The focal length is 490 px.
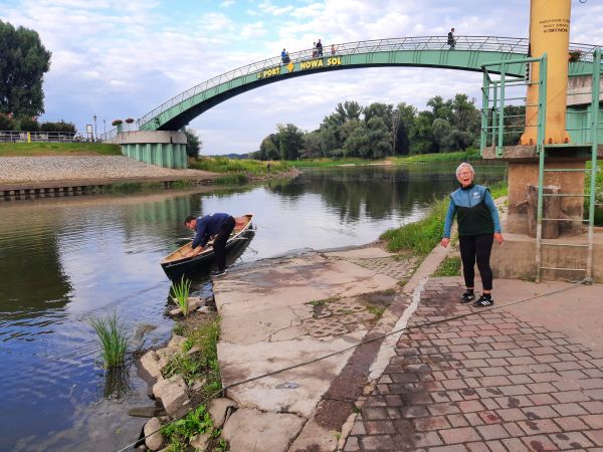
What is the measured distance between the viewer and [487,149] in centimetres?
728

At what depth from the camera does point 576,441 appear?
10.0 ft

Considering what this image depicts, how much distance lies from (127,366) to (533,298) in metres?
5.27

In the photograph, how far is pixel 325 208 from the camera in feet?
81.4

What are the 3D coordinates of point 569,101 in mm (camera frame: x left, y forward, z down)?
(-9333, 17000, -4325)

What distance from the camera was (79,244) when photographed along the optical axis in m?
16.4

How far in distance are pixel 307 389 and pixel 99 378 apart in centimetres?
349

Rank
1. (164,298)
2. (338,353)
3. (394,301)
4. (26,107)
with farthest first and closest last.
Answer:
(26,107), (164,298), (394,301), (338,353)

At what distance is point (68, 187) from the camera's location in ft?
116

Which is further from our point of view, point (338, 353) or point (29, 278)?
point (29, 278)

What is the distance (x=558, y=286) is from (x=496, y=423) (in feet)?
12.3

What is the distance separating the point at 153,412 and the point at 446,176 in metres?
45.4

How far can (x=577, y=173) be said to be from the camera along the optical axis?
7215 mm

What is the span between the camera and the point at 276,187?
41.2 metres

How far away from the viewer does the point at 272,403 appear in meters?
3.89

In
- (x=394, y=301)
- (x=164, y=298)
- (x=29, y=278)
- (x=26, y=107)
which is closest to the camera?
(x=394, y=301)

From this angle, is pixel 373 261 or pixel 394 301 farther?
pixel 373 261

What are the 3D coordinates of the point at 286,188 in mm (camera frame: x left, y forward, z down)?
(1187, 39750, -3071)

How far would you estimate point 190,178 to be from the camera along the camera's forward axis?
1663 inches

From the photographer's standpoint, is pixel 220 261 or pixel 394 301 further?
pixel 220 261

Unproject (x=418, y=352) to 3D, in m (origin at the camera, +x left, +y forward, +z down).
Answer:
(-1.09, 4.54, 1.17)

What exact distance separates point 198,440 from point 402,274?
5.16 m

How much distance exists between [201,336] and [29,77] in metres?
66.5
